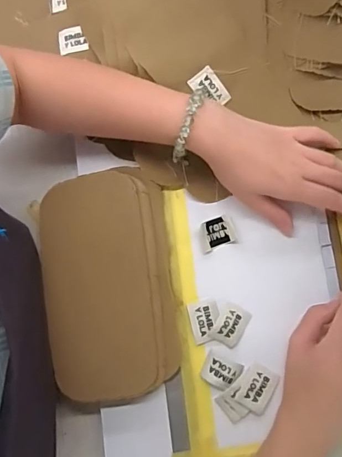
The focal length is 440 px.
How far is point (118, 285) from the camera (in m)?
0.387
